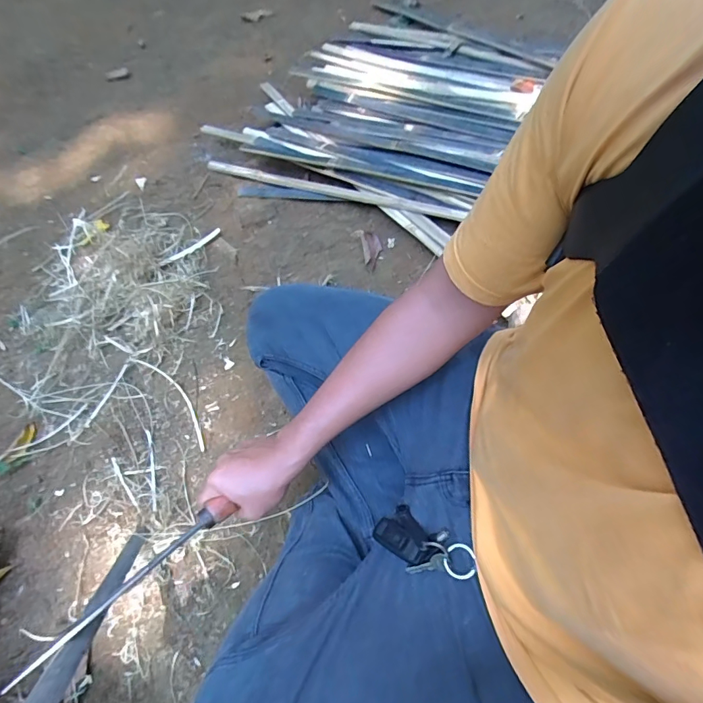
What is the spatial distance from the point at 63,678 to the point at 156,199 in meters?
1.08

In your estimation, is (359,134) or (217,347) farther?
(359,134)

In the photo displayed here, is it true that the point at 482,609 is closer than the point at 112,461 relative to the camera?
Yes

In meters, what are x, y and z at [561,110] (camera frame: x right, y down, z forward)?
(0.126, -0.145, 0.262)

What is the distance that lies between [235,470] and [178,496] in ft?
1.09

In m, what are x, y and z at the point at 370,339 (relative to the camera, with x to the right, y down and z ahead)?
(0.021, -0.012, 0.469)

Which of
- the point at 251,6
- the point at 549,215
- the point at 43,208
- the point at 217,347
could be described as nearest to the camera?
the point at 549,215

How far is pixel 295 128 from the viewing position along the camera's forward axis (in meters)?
1.18

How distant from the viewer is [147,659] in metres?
0.65

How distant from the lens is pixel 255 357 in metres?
0.64

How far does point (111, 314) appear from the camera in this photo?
960 millimetres

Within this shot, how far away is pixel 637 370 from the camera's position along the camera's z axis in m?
0.19

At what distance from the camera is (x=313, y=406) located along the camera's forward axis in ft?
1.60

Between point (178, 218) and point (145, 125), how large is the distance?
1.585 feet

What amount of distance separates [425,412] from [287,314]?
23.1cm

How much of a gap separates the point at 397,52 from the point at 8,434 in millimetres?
1403

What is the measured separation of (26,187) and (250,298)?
2.836 ft

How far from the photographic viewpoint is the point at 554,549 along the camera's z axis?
299mm

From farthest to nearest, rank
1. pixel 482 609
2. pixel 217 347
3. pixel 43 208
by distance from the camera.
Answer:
pixel 43 208, pixel 217 347, pixel 482 609

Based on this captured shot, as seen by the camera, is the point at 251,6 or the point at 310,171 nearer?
the point at 310,171

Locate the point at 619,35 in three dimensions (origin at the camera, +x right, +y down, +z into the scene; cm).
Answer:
(13.9, -16.3, 22.6)

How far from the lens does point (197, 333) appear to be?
918 mm

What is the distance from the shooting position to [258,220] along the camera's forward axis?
3.494 ft
